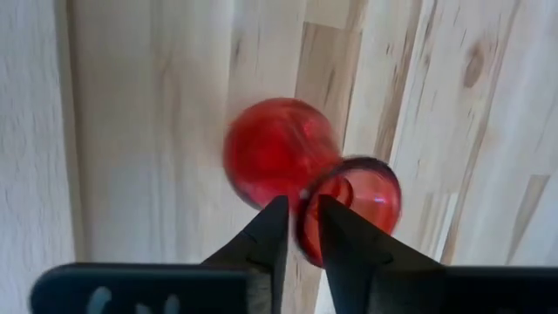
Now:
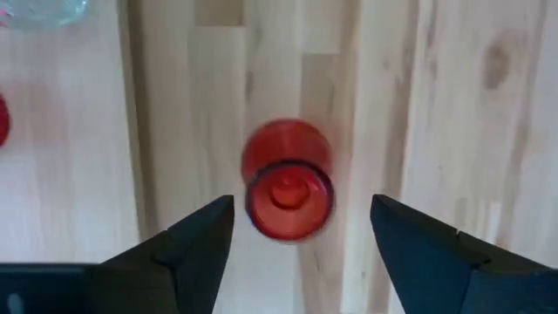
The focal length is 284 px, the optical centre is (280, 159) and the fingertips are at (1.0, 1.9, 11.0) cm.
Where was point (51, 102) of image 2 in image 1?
out of view
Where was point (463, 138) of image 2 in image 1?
[440, 133]
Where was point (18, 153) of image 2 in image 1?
out of view
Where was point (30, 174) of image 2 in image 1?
out of view
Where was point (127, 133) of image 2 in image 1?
[59, 97]
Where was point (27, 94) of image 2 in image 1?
out of view
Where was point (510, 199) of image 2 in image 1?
[464, 192]
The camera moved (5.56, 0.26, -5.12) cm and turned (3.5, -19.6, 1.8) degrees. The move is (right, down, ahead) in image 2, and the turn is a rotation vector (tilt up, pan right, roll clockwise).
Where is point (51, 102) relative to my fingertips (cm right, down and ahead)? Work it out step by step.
In image 1: out of view, so can't triangulate
Estimated depth ~ 18.1 cm
Right of the camera ~ -14.9 cm
Down from the camera ~ -3.7 cm
From the fingertips = (right, down, depth) - fingertips = (-14.9, -3.7, 18.1) - (1.0, 1.9, 11.0) = (-15.9, -5.6, 7.1) cm
Would the fingertips close on that exact spot? no
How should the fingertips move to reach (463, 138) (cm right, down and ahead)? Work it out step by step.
In image 1: (440, 133)
Lens distortion: small
With the camera's turn undone = (440, 133) rotated by (-3.5, 19.6, -1.8) degrees = (604, 137)
Disparity in x = 604 - 463 = 141 px
Pixels from centre = 604 - 280 = 324 px
Depth = (focal length * move right - pixels from centre * move ahead) / disparity = (284 * 5.56 - 324 * (-5.12)) / 141 = (1579.04 - (-1658.88)) / 141 = 3237.92 / 141 = 23.0 cm
Right of the camera ~ 15.0 cm
Down from the camera ~ -1.8 cm
From the fingertips = (right, down, depth) - fingertips = (15.0, -1.8, 23.0) - (1.0, 1.9, 11.0) = (14.0, -3.7, 12.0) cm
Would the fingertips close on that exact spot? no
